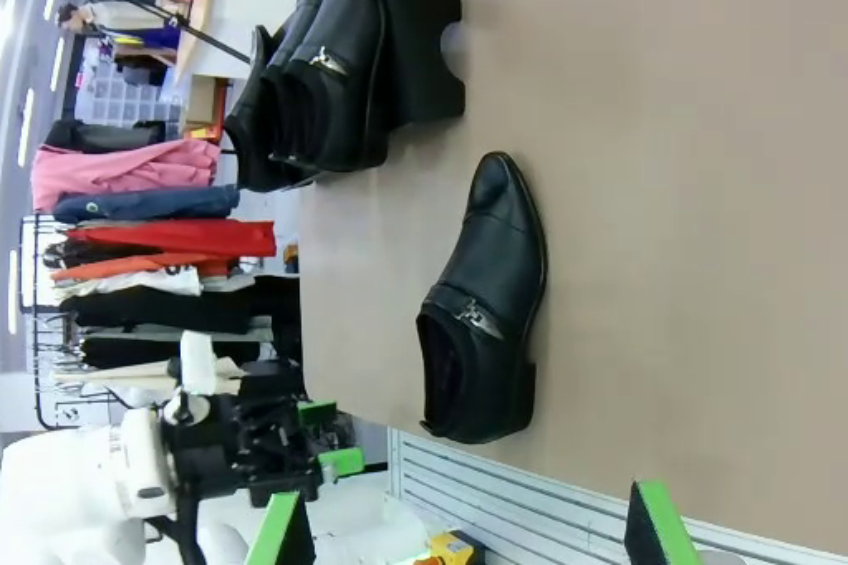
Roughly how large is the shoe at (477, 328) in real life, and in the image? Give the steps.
Real size ≈ 27.4 cm
Opposite edges: (466, 443), (496, 153)
Size in the image = √((496 - 466)² + (443 - 153)²) = 292 px
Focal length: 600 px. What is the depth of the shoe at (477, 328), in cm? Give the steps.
Depth = focal length · real size / size in the image = 600 · 27.4 / 292 = 56.3 cm
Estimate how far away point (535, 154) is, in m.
0.55
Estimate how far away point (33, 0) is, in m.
3.96
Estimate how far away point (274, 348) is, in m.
2.28
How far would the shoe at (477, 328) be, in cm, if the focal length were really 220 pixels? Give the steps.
Depth = focal length · real size / size in the image = 220 · 27.4 / 292 = 20.6 cm
